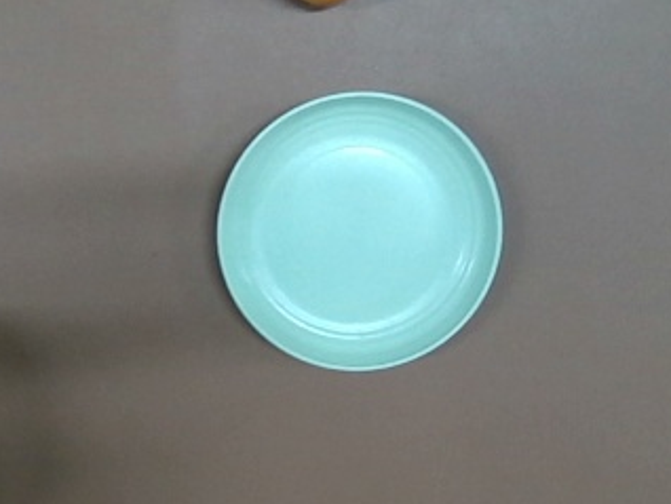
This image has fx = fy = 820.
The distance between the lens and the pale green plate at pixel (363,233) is 23.2 in.
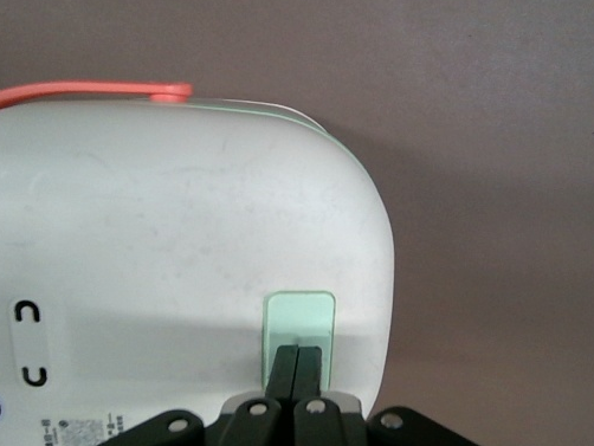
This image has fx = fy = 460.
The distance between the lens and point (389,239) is 6.9 in.
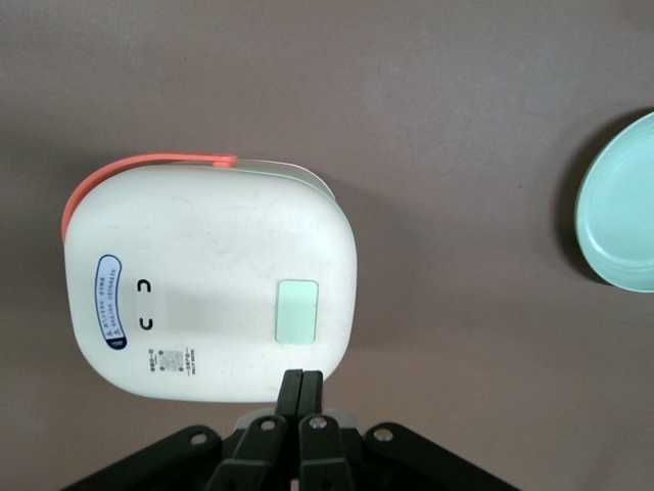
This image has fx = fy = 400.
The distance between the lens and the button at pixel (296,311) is 9.8 in.
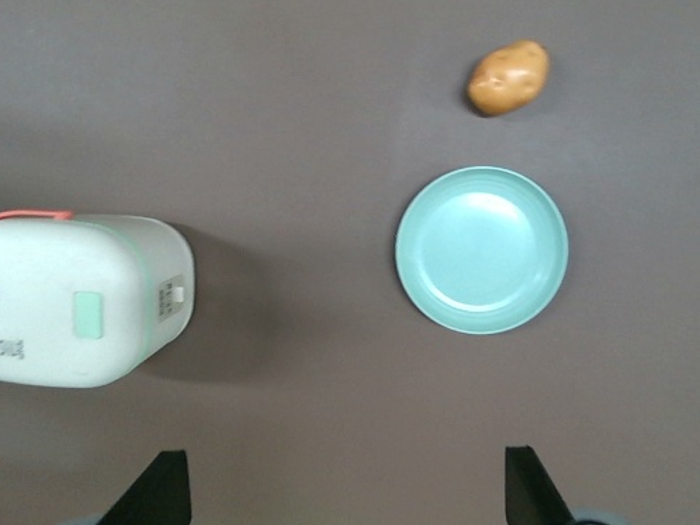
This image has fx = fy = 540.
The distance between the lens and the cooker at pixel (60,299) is 20.2 in.
